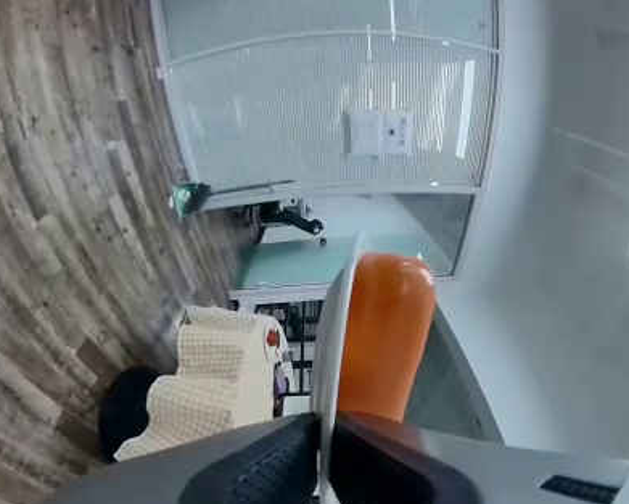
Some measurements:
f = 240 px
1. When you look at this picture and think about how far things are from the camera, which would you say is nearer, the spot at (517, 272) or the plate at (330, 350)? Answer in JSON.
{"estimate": "plate at (330, 350)"}
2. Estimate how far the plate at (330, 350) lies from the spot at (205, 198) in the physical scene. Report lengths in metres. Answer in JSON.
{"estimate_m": 1.73}
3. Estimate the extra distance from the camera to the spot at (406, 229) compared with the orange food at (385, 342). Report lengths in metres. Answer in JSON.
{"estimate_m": 2.73}
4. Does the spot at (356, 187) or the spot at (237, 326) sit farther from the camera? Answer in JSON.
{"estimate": "spot at (356, 187)"}
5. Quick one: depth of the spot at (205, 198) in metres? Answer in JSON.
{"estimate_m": 1.60}
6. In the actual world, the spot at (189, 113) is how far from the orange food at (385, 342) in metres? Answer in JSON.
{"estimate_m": 1.84}
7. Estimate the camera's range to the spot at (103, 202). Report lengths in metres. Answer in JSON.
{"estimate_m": 0.88}
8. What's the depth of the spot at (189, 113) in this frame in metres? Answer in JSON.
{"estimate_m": 1.43}
